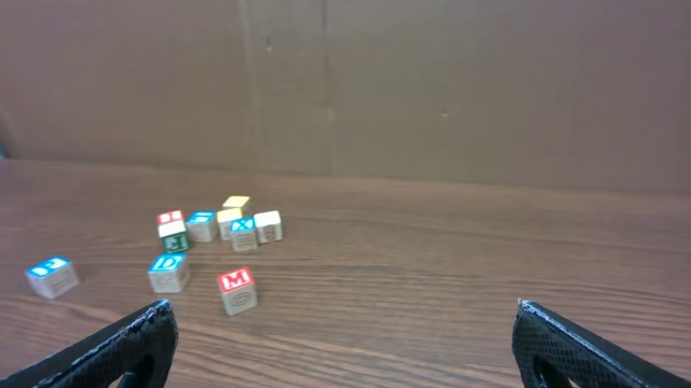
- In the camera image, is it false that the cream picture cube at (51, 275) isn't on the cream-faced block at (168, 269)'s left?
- yes
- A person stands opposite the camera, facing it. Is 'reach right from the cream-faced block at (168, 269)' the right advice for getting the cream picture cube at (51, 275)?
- yes
